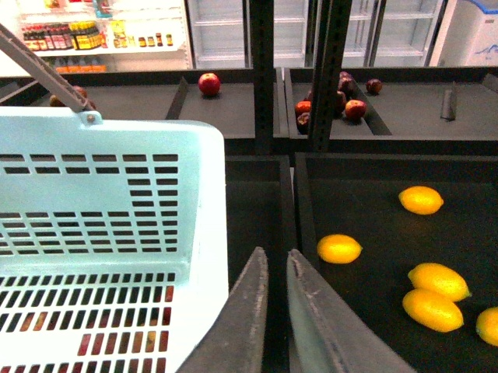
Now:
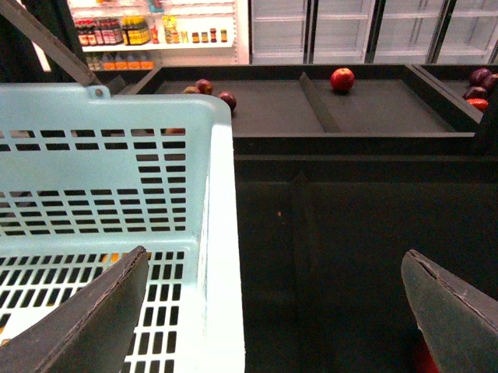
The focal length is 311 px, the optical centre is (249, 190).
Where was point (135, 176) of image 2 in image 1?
[127, 200]
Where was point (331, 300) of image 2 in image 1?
hidden
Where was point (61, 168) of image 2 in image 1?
[50, 191]
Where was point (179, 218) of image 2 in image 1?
[170, 240]
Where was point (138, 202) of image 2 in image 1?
[130, 224]
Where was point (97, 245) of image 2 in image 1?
[86, 265]
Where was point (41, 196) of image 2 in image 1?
[30, 218]
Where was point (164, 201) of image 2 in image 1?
[155, 224]
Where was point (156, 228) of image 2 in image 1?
[147, 249]
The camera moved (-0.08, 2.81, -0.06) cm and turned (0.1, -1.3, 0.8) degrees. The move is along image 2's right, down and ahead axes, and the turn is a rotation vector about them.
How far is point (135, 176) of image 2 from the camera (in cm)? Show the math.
Match in image 1: (127, 200)
Lens distortion: small
Corrected for the turn = (127, 200) rotated by (-0.1, 1.3, -0.8) degrees = (135, 202)
Parallax in y = 202 - 176 = 26 px
Pixels from centre = 202 - 190 = 12 px
Depth = (focal length × move down - pixels from centre × move ahead) / parallax = (311 × 2.81 - 12 × (-0.06)) / 26 = (873.91 - (-0.72)) / 26 = 874.63 / 26 = 33.6 cm
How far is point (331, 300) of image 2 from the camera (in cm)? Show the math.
Match in image 1: hidden, so can't triangulate
Depth by eye ≈ 49.9 cm
